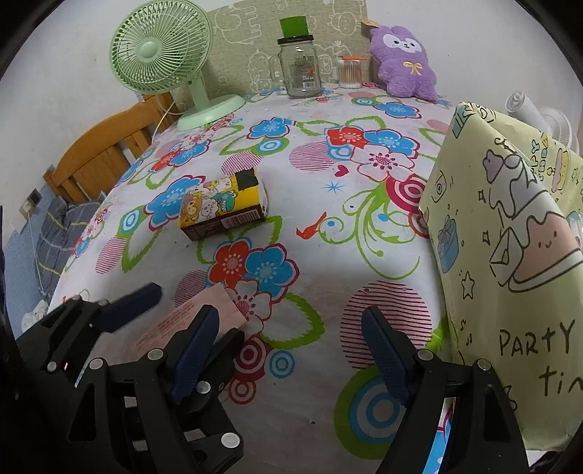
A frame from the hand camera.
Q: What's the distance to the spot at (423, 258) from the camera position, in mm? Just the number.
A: 137
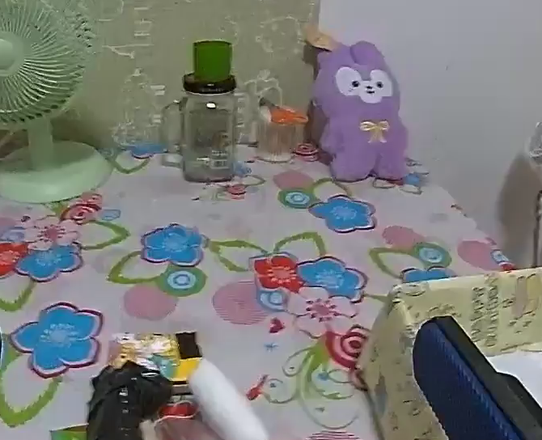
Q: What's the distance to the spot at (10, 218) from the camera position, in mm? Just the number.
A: 562
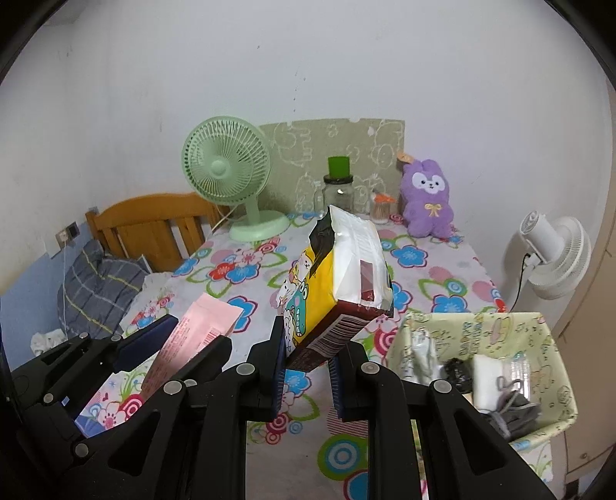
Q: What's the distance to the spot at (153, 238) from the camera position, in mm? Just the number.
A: 873
